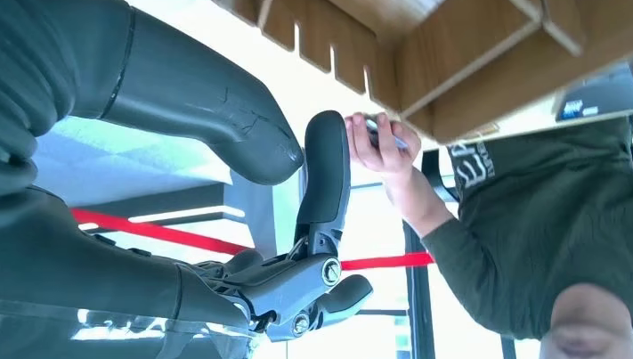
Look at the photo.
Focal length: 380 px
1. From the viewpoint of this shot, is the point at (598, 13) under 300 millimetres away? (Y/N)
Y
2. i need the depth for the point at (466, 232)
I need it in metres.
0.798 metres
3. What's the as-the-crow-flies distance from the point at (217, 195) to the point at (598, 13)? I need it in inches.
125.7 inches
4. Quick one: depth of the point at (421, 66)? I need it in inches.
9.2 inches
